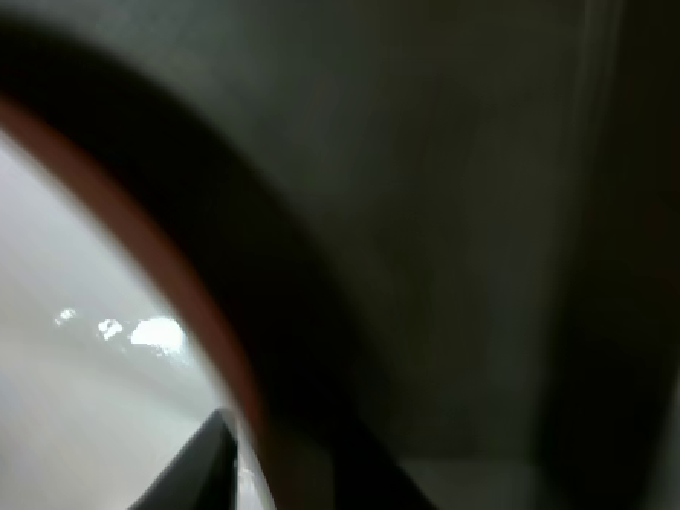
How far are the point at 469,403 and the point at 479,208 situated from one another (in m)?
0.037

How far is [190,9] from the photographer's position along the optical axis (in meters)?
0.072

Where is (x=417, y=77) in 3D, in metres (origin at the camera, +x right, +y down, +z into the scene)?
(0.011, -0.025, 0.070)

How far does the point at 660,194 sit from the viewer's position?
0.071 meters

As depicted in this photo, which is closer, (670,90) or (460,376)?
(670,90)

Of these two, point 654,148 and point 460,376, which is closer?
point 654,148

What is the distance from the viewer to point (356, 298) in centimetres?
8.7

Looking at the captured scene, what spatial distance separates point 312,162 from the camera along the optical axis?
0.256 ft

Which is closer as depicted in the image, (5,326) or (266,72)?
(266,72)

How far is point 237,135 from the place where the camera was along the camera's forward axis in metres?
0.079

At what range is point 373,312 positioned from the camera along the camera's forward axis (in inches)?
3.43

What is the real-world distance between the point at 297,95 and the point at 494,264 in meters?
0.040

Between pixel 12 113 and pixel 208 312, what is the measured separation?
49mm

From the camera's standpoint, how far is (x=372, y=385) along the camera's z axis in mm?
93

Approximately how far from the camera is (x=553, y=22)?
65 millimetres

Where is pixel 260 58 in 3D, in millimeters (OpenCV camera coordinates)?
(-12, -30, 73)

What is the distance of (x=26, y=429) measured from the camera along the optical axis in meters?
0.112

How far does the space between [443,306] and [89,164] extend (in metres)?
0.066

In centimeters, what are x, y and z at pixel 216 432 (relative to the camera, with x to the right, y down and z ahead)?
(-2.0, 2.9, 7.8)

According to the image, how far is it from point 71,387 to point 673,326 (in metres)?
0.112
